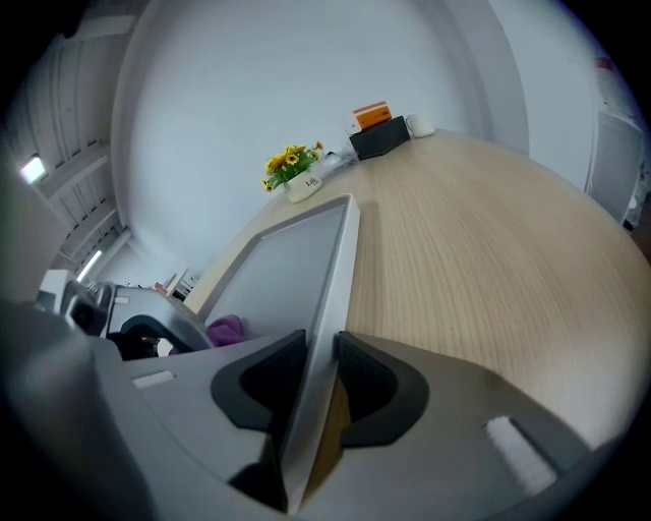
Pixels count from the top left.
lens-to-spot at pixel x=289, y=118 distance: 23.0 inches
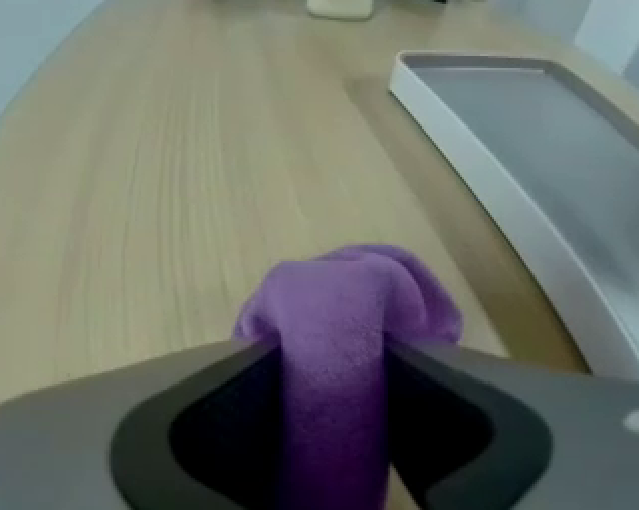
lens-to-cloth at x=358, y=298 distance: 3.8 inches
